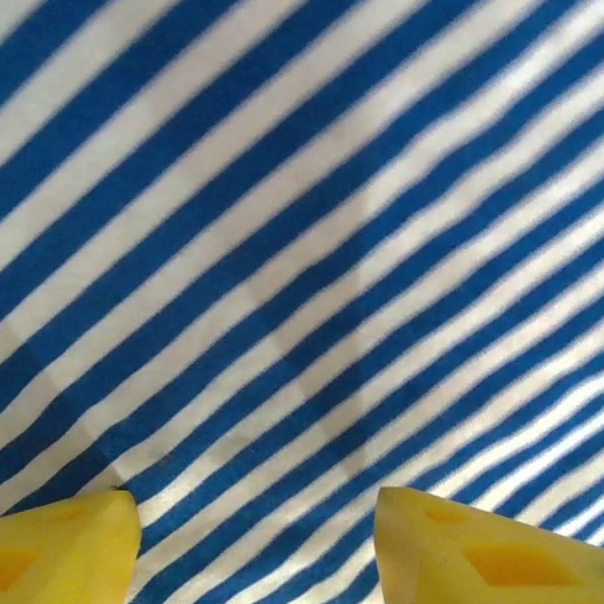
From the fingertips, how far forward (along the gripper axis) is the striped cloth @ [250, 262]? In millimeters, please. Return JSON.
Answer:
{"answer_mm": 6}
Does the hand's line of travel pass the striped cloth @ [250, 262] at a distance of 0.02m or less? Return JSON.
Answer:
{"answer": false}
